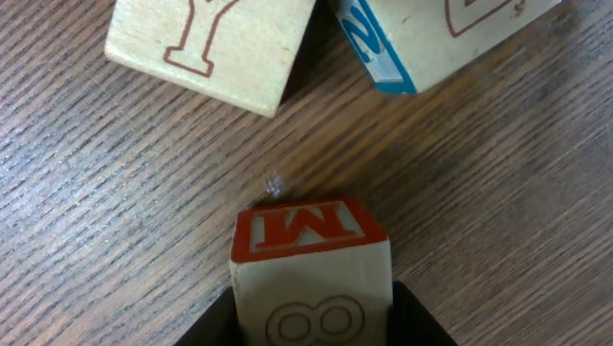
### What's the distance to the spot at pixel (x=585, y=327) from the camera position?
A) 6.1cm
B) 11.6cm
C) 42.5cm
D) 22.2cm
B

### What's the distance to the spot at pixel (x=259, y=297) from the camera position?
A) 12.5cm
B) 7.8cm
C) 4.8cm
B

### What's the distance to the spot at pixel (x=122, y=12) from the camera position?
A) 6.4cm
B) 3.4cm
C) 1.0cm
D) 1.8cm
A

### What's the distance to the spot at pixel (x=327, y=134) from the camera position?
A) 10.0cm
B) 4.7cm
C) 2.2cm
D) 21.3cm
A

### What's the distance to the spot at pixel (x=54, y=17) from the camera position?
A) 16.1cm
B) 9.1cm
B

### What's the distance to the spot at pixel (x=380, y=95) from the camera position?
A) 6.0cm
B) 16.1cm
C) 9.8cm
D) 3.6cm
C

